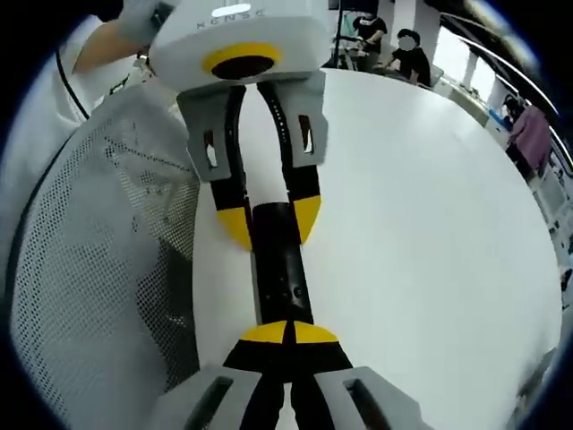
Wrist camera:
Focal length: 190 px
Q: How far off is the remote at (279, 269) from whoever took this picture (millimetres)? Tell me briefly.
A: Roughly 152 mm from the viewpoint.
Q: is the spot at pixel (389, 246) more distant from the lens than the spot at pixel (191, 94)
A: Yes
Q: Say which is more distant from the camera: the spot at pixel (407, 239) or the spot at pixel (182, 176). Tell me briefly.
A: The spot at pixel (182, 176).
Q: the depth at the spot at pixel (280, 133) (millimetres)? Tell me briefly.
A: Maybe 119 mm.
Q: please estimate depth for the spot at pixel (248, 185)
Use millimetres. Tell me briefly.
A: The spot at pixel (248, 185) sits about 210 mm away.
